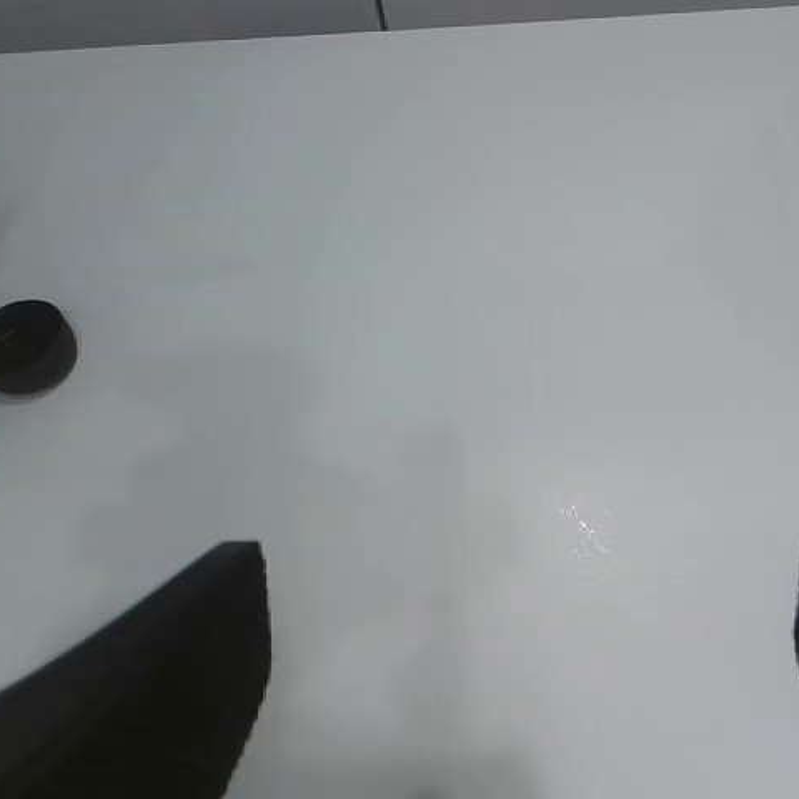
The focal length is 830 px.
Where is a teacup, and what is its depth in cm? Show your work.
Location: (24, 348)
Opposite edges: (28, 300), (28, 395)
Span in the image = 395 - 300 = 95 px
True span ≈ 4.9 cm
Depth = focal length * true span / span in the image = 830 * 4.9 / 95 = 42.8 cm
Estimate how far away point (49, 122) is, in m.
0.546
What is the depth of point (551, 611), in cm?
35.9
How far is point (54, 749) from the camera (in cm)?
7.0
